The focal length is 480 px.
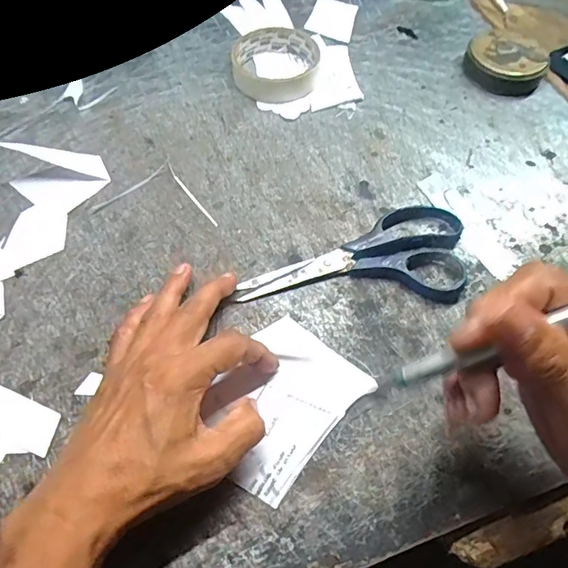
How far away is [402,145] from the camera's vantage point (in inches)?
16.72

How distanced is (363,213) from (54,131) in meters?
0.273

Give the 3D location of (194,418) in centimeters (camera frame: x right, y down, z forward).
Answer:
(-4.6, 6.9, 24.7)

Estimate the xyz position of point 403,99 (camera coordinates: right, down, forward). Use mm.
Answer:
(114, -176, 458)

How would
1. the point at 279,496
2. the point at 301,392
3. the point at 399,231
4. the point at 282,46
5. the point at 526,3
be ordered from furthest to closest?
1. the point at 526,3
2. the point at 282,46
3. the point at 399,231
4. the point at 301,392
5. the point at 279,496

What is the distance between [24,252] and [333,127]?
276mm

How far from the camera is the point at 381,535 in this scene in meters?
0.260

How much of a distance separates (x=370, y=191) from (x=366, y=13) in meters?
0.260

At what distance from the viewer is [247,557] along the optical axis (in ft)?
0.834

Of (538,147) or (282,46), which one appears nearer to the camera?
(538,147)

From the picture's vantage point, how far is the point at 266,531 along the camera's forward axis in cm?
26.1

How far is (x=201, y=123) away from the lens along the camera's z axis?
0.425 m

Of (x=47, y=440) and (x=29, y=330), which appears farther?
(x=29, y=330)

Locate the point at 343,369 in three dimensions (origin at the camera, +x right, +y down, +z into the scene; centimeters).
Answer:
(3.9, 5.6, 31.2)

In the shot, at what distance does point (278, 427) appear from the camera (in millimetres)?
291

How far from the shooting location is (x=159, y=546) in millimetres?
254

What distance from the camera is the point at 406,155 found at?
0.418 meters

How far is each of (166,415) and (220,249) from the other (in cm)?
15.1

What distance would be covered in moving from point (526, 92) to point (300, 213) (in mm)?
274

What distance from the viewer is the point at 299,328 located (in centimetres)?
32.8

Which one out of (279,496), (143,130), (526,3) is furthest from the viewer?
(526,3)
